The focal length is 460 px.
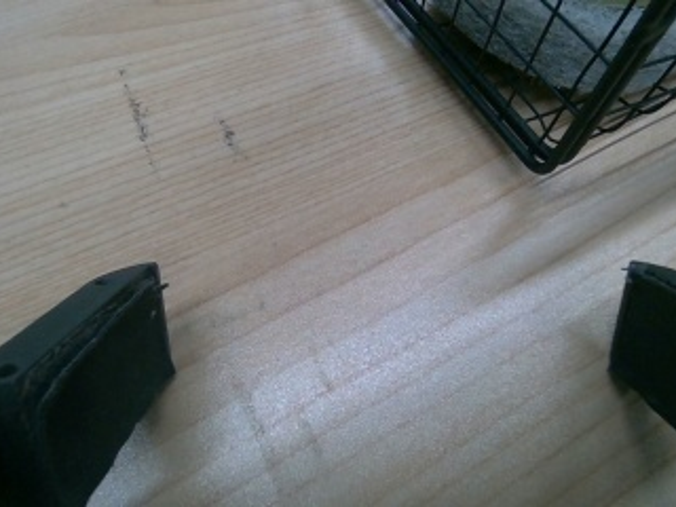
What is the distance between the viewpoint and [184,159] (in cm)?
12.5

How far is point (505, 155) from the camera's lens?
12.5cm

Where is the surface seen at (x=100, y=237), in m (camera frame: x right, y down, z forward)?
(-0.060, -0.004, 0.115)

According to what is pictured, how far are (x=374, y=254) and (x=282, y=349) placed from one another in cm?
3.2

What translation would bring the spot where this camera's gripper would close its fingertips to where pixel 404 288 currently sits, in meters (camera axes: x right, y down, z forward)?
(0.005, 0.001, -0.006)

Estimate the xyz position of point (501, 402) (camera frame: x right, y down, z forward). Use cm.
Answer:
(3.4, 3.1, 9.6)

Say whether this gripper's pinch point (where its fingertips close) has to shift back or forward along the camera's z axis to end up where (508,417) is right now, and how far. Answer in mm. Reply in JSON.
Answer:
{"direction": "back", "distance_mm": 19}

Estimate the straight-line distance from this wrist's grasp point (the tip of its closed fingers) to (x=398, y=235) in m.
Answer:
0.013

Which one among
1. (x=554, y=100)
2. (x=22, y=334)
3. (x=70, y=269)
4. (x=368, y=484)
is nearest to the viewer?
(x=22, y=334)

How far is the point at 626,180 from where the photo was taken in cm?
12.0

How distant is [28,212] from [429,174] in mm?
105

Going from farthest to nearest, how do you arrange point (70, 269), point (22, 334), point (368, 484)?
point (70, 269), point (368, 484), point (22, 334)

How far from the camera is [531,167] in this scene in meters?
0.117

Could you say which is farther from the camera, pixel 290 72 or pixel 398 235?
pixel 290 72

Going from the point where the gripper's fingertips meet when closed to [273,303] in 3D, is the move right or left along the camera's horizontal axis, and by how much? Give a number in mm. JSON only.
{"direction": "left", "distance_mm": 25}

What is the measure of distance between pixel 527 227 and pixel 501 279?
17 millimetres

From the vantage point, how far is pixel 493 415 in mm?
95

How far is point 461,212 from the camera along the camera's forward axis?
117 millimetres

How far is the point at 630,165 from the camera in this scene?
0.122 meters

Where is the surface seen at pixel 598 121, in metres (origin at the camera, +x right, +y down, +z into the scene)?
(0.055, -0.028, 0.096)

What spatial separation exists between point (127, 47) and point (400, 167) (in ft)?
0.316

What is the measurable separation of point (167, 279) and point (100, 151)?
46mm

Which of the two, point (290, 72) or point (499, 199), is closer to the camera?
point (499, 199)

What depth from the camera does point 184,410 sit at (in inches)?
3.78

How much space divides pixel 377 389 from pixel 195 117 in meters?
0.091

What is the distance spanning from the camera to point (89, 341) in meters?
0.065

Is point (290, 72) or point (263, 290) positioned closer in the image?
point (263, 290)
